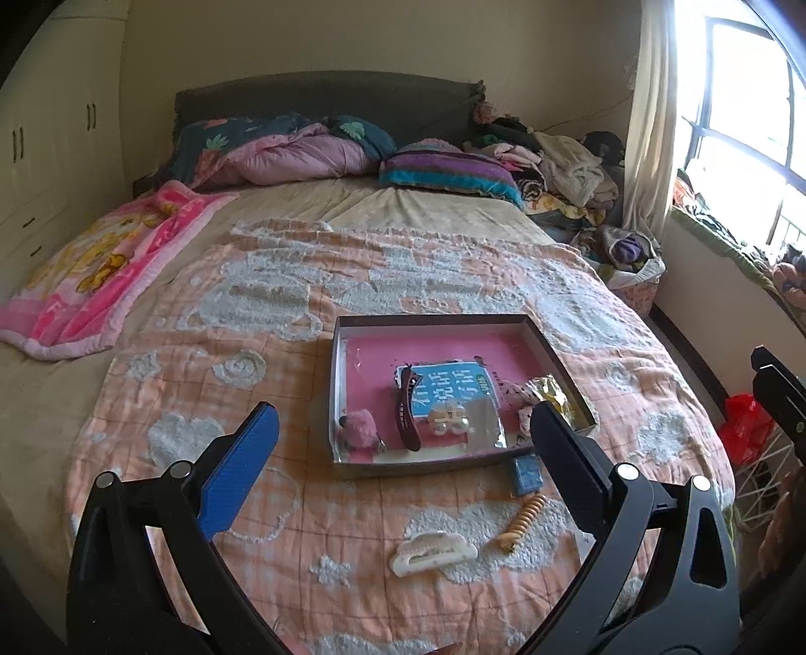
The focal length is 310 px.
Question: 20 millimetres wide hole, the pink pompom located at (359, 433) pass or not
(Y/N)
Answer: N

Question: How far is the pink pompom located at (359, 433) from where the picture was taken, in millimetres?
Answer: 296

